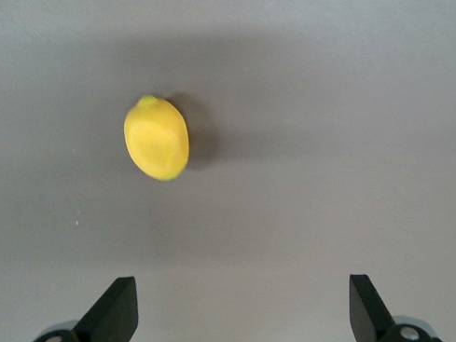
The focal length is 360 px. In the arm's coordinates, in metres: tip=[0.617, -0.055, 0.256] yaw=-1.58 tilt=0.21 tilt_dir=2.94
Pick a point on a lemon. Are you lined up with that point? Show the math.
Lemon: at (156, 132)
Where the gripper would land: (264, 131)
Offset right in the picture ≈ -0.106 m
Offset up in the picture ≈ 0.013 m
Picture right, in the arm's axes = (cos(yaw), sin(yaw)) = (cos(-1.58), sin(-1.58)) = (-0.009, -1.000)
Picture up, in the arm's axes = (-sin(yaw), cos(yaw)) = (1.000, -0.009)
Move = offset right · picture right + offset up · picture up = -0.106 · (-0.009, -1.000) + 0.013 · (1.000, -0.009) = (0.014, 0.106) m
New position = tip + move = (0.617, -0.055) + (0.014, 0.106) = (0.631, 0.051) m
Length of the move = √(0.014² + 0.106²) = 0.107 m
Lined up (within 0.02 m)? 0.107 ≥ 0.02, so no
